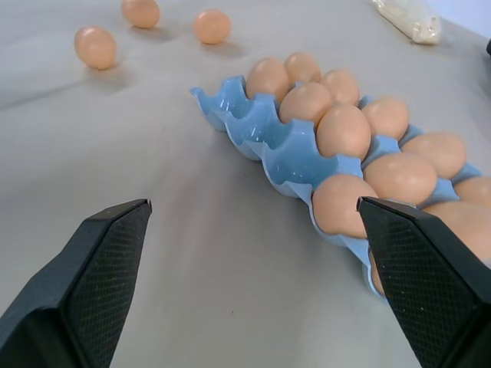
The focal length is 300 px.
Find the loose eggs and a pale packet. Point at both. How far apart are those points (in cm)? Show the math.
Loose eggs: pixel (96, 46), depth ≈ 29.1 cm
Pale packet: pixel (410, 18), depth ≈ 52.3 cm
Difference across the image ≈ 46.3 cm
Depth difference = 52.3 - 29.1 = 23.2 cm
Straight-line distance = √(difference across the image² + depth difference²) = √(46.3² + 23.2²) = 51.8 cm
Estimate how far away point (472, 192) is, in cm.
21.3
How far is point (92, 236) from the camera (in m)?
0.069
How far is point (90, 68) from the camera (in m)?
0.312
